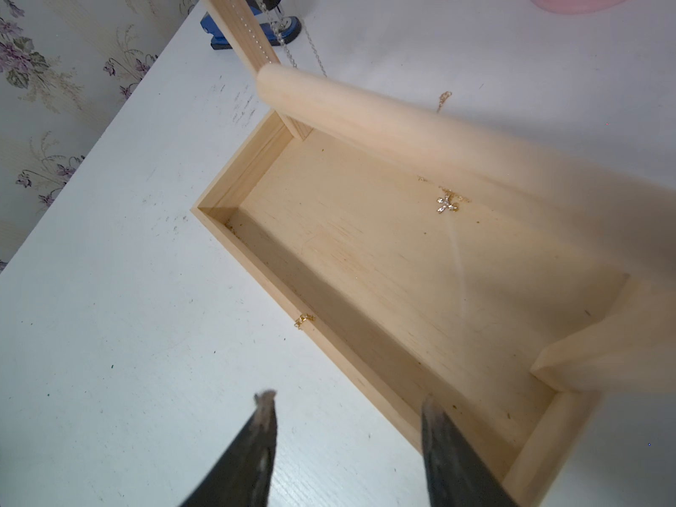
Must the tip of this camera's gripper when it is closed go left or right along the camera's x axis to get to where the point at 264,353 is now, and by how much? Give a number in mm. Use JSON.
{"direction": "left", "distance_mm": 61}

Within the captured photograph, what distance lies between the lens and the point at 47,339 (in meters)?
0.336

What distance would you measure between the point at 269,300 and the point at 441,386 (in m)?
0.146

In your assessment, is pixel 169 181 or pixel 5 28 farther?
pixel 5 28

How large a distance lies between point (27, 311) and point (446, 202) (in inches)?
20.31

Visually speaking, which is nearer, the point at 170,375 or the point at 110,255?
the point at 170,375

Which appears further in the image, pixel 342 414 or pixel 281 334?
pixel 281 334

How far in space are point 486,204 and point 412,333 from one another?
13.4 centimetres

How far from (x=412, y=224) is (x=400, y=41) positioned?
202mm

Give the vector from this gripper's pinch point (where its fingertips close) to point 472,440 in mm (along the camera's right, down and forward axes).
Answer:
(74, 48, 64)

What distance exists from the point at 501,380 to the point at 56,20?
2.390ft

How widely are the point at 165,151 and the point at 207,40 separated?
0.656 feet

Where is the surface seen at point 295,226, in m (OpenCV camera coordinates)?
(-0.038, -0.023, 0.258)

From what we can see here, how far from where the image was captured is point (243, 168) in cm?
27.6

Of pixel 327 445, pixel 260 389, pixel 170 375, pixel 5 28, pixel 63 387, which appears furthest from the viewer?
pixel 5 28

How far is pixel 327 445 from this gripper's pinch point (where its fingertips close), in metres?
0.117

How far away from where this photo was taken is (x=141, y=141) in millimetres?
415

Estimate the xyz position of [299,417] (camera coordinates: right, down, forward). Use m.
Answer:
(-0.027, 0.108, 0.202)

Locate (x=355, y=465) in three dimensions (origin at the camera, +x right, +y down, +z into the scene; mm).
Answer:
(11, 125, 180)

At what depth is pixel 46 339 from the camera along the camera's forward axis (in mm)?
337

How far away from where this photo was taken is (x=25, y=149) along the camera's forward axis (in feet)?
1.532

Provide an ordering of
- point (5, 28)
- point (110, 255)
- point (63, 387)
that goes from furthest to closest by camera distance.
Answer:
point (5, 28) → point (110, 255) → point (63, 387)

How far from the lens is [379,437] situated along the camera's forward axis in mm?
180

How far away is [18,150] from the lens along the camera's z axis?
0.461 metres

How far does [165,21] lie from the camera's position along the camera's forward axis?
554mm

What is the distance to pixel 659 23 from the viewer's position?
0.204m

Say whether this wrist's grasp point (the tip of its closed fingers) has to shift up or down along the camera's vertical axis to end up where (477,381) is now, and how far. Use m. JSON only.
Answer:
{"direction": "down", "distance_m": 0.021}
